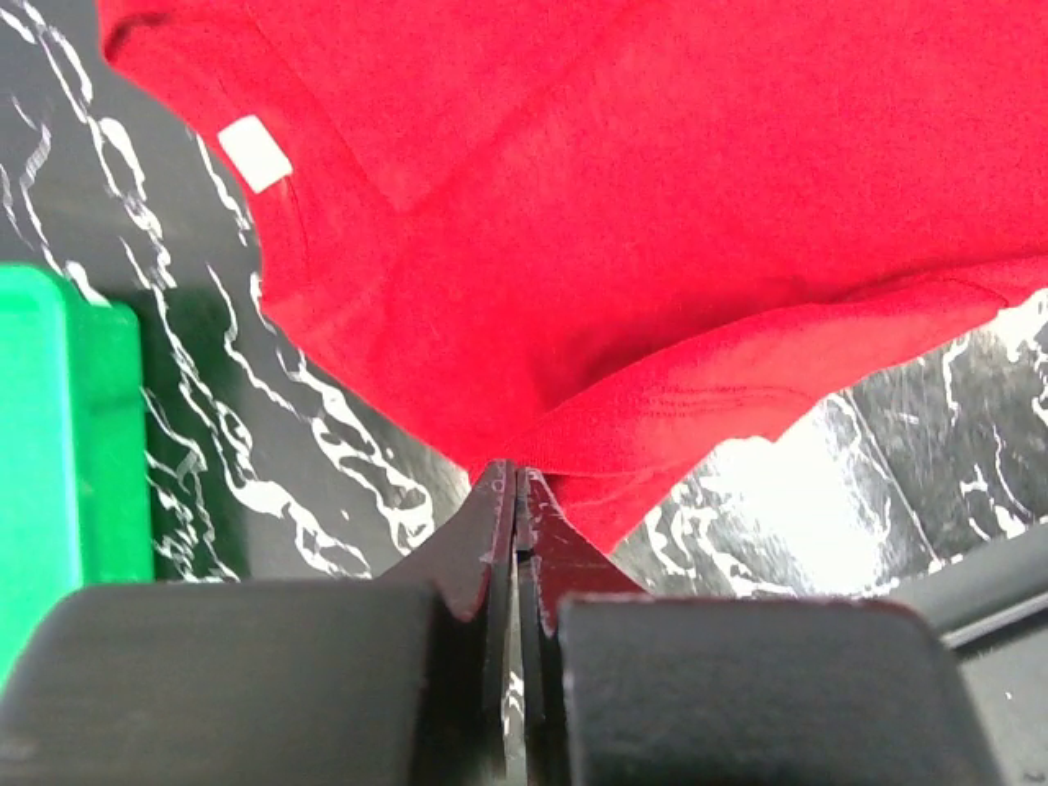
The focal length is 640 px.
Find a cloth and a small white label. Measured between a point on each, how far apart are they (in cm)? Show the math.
Cloth: at (657, 215), depth ≈ 26.6 cm
Small white label: at (256, 151), depth ≈ 28.9 cm
Gap across the image ≈ 18.2 cm
Depth gap = 28.9 − 26.6 = 2.3 cm
Total distance = √(gap across the image² + depth gap²) = √(18.2² + 2.3²) = 18.3 cm
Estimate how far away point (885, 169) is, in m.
0.254
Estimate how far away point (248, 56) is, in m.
0.293
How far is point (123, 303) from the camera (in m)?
0.321
